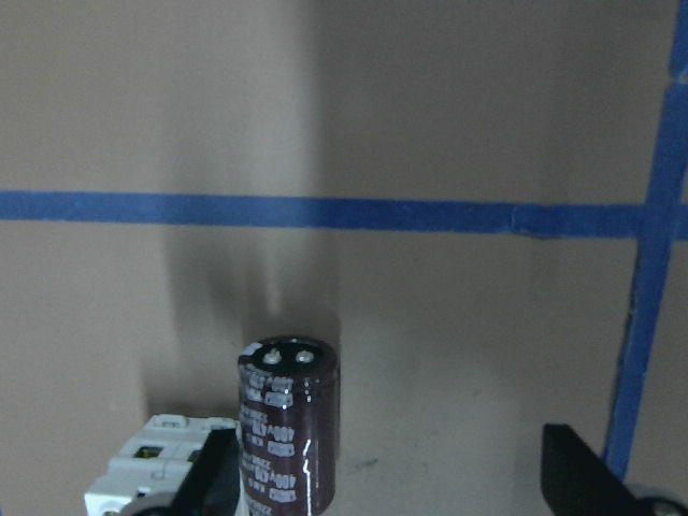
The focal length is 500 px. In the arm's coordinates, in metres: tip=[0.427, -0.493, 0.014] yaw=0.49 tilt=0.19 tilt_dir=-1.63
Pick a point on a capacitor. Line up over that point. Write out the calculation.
Capacitor: at (287, 373)
Spot straight below the gripper: (386, 401)
Gap right in the picture ≈ -0.031 m
Gap up in the picture ≈ 0.023 m
Picture right, in the arm's axes = (cos(yaw), sin(yaw)) = (cos(0.49), sin(0.49)) = (0.882, 0.471)
Picture up, in the arm's axes = (-sin(yaw), cos(yaw)) = (-0.471, 0.882)
Move = gap right × picture right + gap up × picture up = -0.031 × (0.882, 0.471) + 0.023 × (-0.471, 0.882) = (-0.038, 0.006) m
New position = tip + move = (0.427, -0.493) + (-0.038, 0.006) = (0.389, -0.487) m
Distance to move = √((-0.038)² + 0.006²) = 0.038 m
Lined up already (within 0.02 m)? 0.038 ≥ 0.02, so no
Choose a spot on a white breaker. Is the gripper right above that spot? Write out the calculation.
White breaker: at (152, 464)
Spot straight below the gripper: (386, 401)
Gap right in the picture ≈ -0.077 m
Gap up in the picture ≈ -0.010 m
Picture right, in the arm's axes = (cos(yaw), sin(yaw)) = (cos(0.49), sin(0.49)) = (0.882, 0.471)
Picture up, in the arm's axes = (-sin(yaw), cos(yaw)) = (-0.471, 0.882)
Move = gap right × picture right + gap up × picture up = -0.077 × (0.882, 0.471) + (-0.010) × (-0.471, 0.882) = (-0.063, -0.045) m
New position = tip + move = (0.427, -0.493) + (-0.063, -0.045) = (0.364, -0.538) m
Distance to move = √((-0.063)² + (-0.045)²) = 0.077 m
Lined up (within 0.02 m)? 0.077 ≥ 0.02, so no
